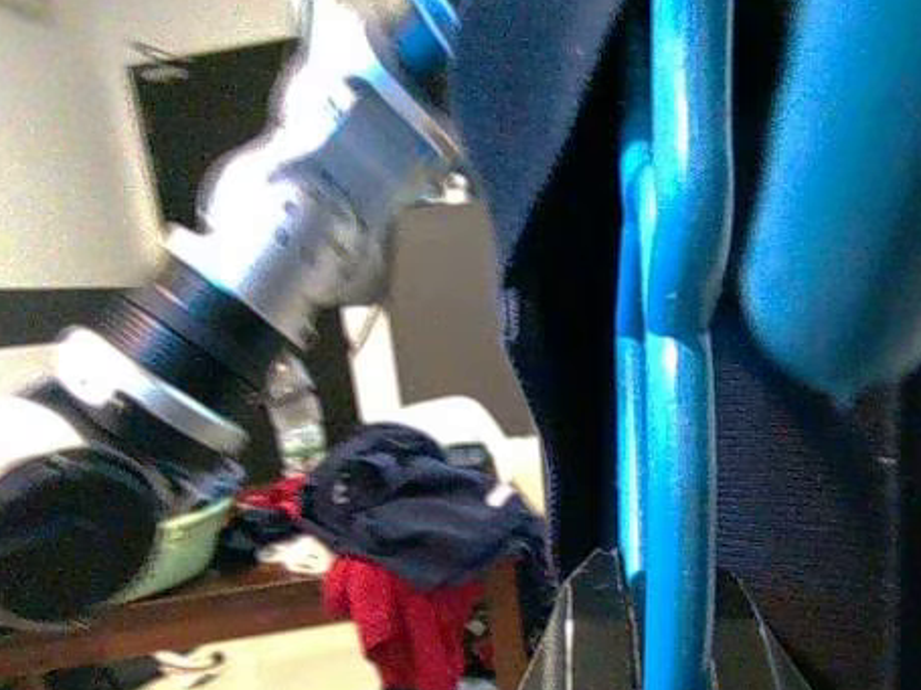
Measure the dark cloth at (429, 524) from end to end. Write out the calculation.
True size ≈ 23.4 cm
Edges: (326, 458), (490, 564)
Size in pixels = sqrt((490 - 326)^2 + (564 - 458)^2) = 195 px
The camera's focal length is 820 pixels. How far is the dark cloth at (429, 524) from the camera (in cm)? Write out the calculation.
Distance = focal length * true size / size in pixels = 820 * 23.4 / 195 = 98.4 cm
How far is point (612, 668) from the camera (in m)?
0.077
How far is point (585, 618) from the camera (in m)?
0.083
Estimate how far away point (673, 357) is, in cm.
7.6
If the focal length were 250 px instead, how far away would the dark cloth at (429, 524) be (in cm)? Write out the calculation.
Distance = focal length * true size / size in pixels = 250 * 23.4 / 195 = 30.0 cm
